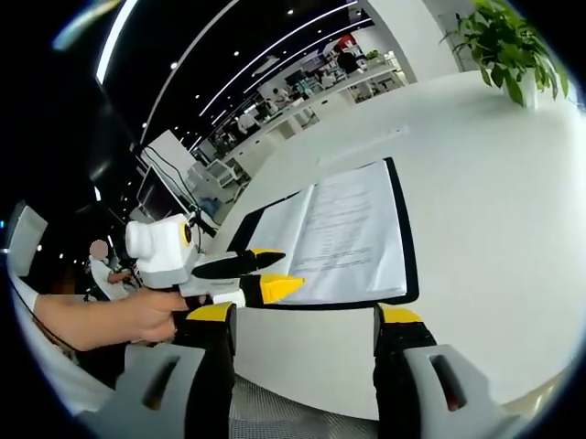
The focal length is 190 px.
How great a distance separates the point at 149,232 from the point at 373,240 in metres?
0.28

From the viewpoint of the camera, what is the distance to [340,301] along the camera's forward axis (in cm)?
22.9

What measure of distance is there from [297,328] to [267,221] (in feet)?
1.04

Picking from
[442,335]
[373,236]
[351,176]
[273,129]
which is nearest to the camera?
[442,335]

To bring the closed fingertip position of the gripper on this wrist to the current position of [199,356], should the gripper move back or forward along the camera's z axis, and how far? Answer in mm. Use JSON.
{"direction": "back", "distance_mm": 73}

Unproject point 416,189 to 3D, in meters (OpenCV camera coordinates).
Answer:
(0.192, -0.057, 0.278)

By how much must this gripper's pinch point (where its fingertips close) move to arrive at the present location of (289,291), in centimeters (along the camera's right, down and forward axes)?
(-1.6, 1.2, 7.6)

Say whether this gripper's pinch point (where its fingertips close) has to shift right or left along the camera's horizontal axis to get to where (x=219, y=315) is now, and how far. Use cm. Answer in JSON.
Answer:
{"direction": "left", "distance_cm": 4.6}

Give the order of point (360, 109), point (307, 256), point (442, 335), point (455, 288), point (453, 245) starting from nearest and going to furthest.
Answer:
point (442, 335) < point (455, 288) < point (453, 245) < point (307, 256) < point (360, 109)

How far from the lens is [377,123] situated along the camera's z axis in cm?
55.3

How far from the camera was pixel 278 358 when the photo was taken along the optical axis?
0.717ft

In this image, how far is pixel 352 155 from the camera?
19.38 inches

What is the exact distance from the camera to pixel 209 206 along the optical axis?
3.67 m

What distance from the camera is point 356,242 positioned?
0.902ft

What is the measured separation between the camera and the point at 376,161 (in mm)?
402

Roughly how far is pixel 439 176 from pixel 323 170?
0.33 metres

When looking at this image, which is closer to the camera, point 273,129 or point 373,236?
point 373,236

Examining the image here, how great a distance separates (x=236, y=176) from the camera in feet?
10.30

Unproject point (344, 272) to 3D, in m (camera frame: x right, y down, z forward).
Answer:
(0.059, 0.065, 0.251)

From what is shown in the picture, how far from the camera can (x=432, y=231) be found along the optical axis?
0.21 m

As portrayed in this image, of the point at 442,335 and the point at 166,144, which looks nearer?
the point at 442,335

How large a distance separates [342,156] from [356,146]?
0.182ft

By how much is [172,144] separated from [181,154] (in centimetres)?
40.8

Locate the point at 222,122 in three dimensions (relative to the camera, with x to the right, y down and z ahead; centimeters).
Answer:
(-216.2, -279.3, 446.0)

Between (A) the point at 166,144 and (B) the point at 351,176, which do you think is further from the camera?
(A) the point at 166,144

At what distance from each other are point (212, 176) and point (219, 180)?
0.16 meters

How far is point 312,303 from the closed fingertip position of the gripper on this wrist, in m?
0.14
